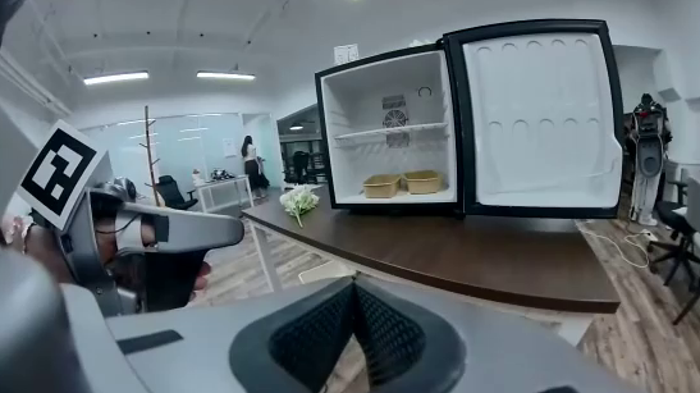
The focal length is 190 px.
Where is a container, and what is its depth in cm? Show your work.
Location: (379, 187)
Opposite edges: (364, 186), (399, 186)
Span in pixels = 399 - 364 = 35 px
Actual span ≈ 11.3 cm
Depth = focal length × actual span / span in pixels = 190 × 11.3 / 35 = 61.3 cm
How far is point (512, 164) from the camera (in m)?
0.38
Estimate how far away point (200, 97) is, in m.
3.50
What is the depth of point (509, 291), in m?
0.23
